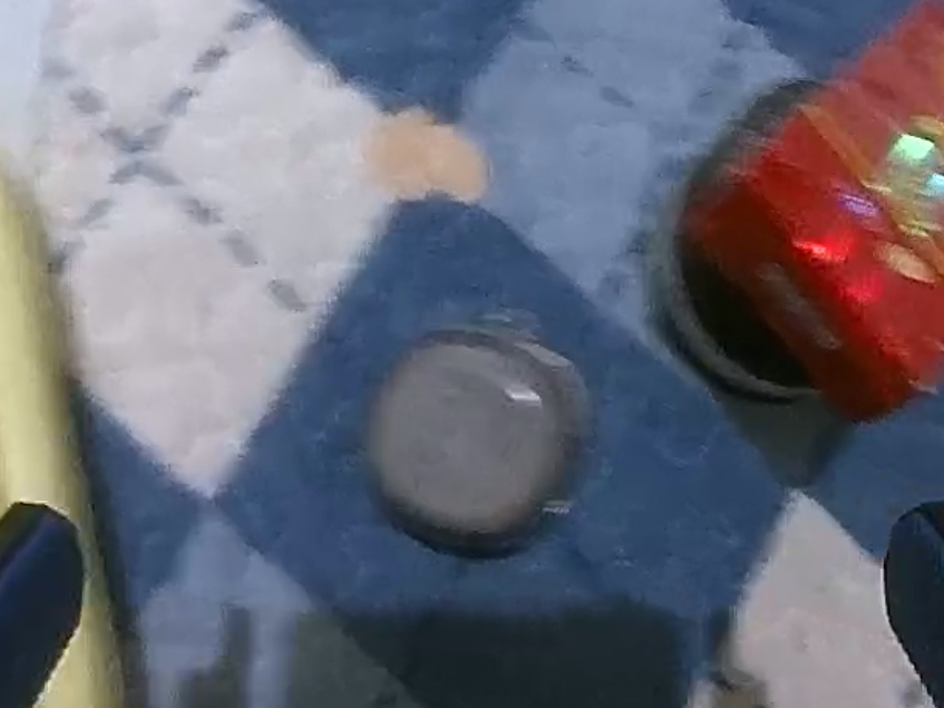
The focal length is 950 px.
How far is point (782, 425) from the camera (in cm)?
22.1
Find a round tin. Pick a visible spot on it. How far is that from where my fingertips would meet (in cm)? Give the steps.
Where the fingertips would meet: at (475, 500), depth ≈ 13.1 cm
Round tin: at (476, 444), depth ≈ 18.4 cm
Ahead = object depth − fingertip depth = 18.4 − 13.1 = 5.3 cm
Right of the fingertips ≈ 0.0 cm
Down from the fingertips ≈ 0.3 cm
Total distance = √(ahead² + right² + down²) = √(5.3² + 0.0² + 0.3²) = 5.3 cm
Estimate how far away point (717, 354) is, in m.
0.21
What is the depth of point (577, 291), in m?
0.23
